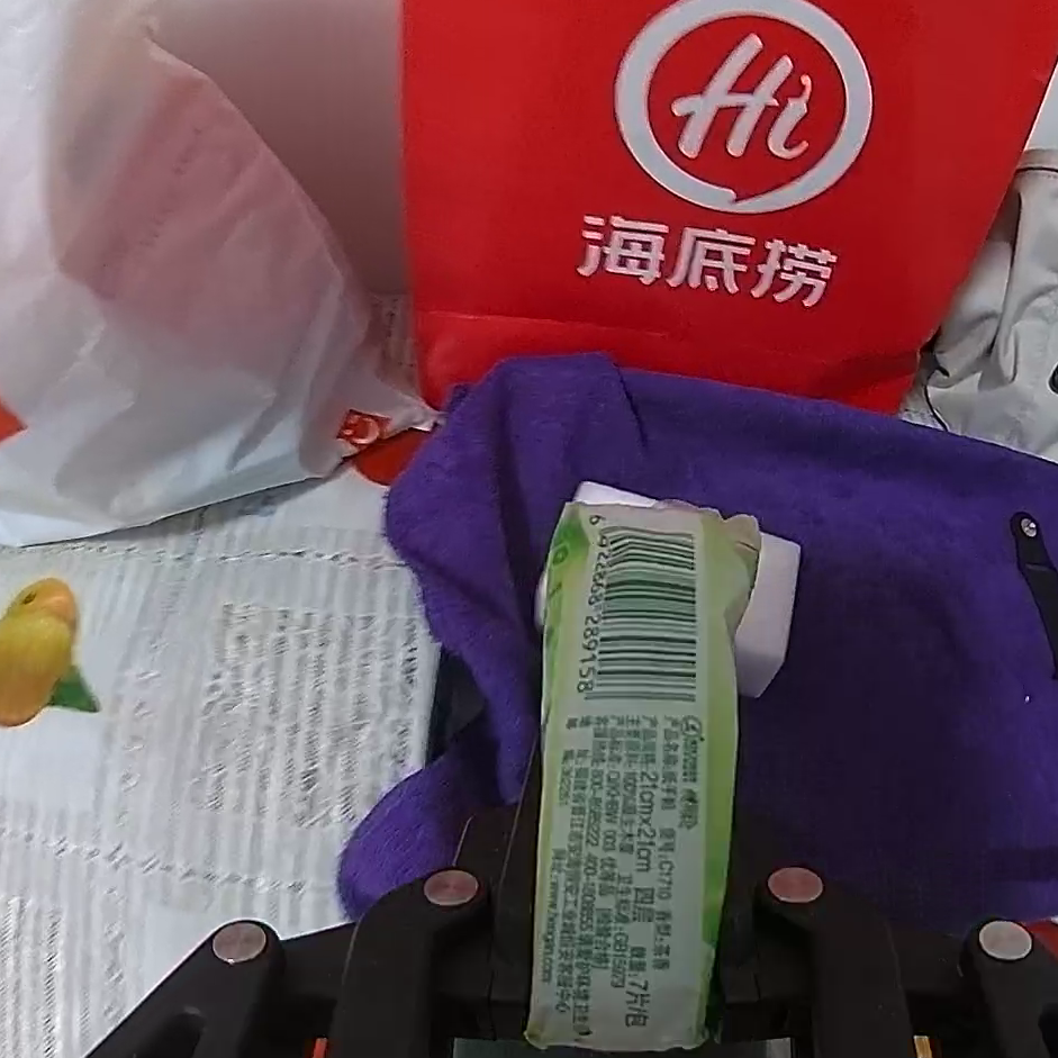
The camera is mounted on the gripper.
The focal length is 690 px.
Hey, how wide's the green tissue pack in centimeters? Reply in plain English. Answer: I'd say 2.3 centimeters.
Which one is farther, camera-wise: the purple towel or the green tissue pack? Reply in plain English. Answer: The purple towel sits farther back.
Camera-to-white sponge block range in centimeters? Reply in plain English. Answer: I'd say 22.0 centimeters.
